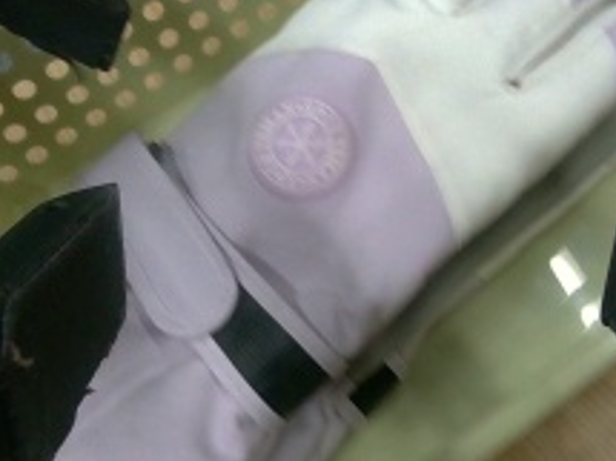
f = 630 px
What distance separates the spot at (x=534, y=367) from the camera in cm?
Approx. 21 cm

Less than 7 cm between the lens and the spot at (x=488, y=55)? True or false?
False

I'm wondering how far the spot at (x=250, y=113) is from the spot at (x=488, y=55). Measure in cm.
Approx. 7 cm

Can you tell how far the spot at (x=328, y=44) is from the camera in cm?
Approx. 19 cm

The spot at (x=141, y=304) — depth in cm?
Approx. 17 cm

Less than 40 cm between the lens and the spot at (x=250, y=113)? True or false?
True

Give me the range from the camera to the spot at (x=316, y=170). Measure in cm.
Approx. 18 cm

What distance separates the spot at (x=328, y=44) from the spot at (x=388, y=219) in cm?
Approx. 6 cm

